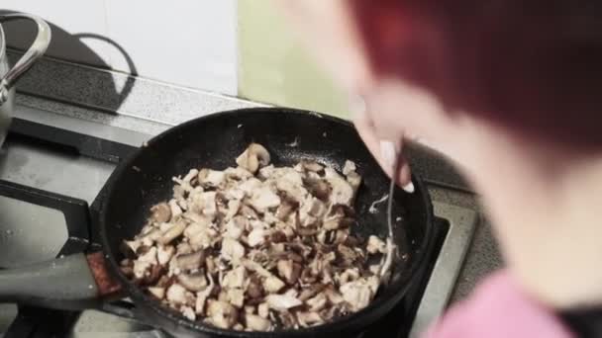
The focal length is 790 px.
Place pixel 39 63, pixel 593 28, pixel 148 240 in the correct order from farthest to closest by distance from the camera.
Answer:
pixel 39 63, pixel 148 240, pixel 593 28

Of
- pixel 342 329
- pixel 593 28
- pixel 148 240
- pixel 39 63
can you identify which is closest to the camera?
pixel 593 28

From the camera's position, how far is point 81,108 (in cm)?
100

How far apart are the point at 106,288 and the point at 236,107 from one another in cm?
34

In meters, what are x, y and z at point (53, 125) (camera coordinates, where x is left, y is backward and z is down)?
(0.29, -0.94, -0.05)

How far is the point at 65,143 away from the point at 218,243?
257 mm

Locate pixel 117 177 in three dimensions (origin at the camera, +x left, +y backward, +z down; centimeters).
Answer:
(18, -79, 1)

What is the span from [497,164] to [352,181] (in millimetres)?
545

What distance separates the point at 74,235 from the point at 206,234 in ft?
0.43

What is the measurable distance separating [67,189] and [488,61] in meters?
0.70

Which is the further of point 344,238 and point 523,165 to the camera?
point 344,238

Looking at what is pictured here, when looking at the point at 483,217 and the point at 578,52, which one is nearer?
the point at 578,52

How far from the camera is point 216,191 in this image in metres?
0.83

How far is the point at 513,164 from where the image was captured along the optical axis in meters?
0.29

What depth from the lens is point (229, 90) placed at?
3.15 feet

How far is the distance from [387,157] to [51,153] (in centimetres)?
44

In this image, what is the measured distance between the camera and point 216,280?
2.42 ft

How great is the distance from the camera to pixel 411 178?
0.75 meters

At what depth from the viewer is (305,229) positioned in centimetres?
78

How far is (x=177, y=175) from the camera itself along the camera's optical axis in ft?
2.83

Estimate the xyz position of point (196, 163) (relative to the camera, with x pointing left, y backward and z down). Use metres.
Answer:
(0.12, -0.87, -0.01)

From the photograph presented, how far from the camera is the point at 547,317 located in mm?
302

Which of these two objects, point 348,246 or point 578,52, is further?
point 348,246
